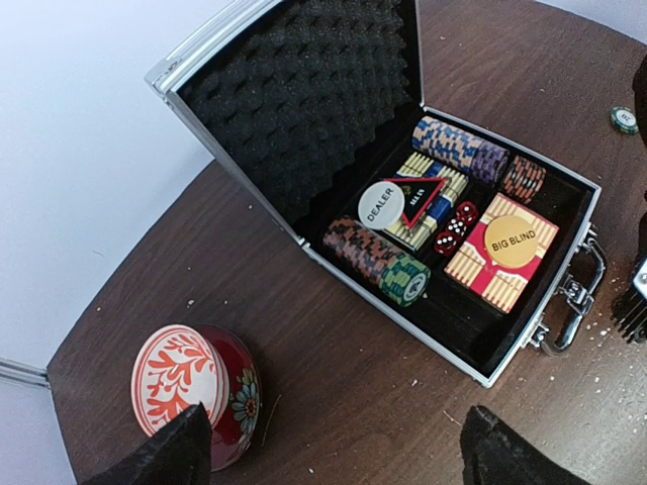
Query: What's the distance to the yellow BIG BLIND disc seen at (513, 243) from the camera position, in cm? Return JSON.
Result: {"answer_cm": 25.5}
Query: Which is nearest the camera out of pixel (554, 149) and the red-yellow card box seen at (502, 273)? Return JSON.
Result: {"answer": "red-yellow card box seen at (502, 273)"}
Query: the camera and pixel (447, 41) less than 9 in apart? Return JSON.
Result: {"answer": false}
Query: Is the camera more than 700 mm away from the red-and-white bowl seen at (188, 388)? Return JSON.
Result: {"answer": false}
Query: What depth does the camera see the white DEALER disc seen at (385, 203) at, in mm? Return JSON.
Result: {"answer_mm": 305}
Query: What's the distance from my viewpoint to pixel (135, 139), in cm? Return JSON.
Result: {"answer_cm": 39.6}
